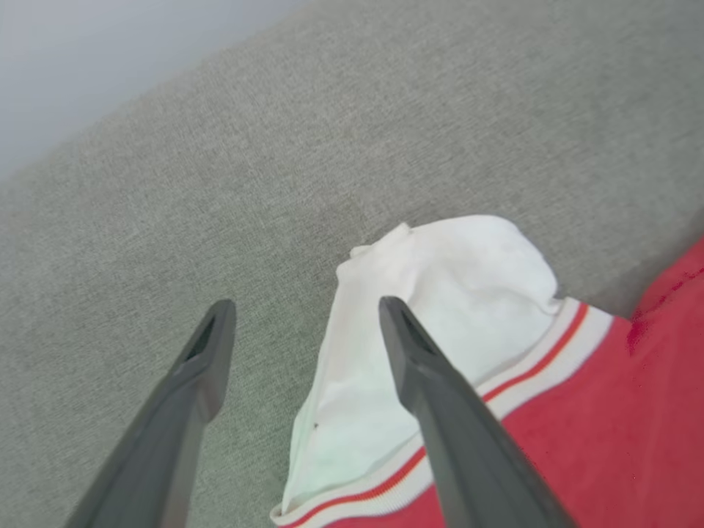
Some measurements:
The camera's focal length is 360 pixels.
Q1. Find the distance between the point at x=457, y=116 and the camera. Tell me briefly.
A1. The distance between the lens and the point at x=457, y=116 is 20.1 centimetres.

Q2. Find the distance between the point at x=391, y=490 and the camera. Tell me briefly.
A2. The distance between the lens and the point at x=391, y=490 is 15.4 centimetres.

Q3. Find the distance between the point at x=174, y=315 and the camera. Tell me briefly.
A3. The distance between the lens and the point at x=174, y=315 is 18.0 centimetres.

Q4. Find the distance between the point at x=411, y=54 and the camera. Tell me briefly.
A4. The distance between the lens and the point at x=411, y=54 is 21.0 centimetres.

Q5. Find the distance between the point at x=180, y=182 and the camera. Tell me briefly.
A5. The distance between the lens and the point at x=180, y=182 is 19.1 centimetres.

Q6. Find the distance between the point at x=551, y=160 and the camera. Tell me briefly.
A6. The distance between the lens and the point at x=551, y=160 is 19.8 centimetres.

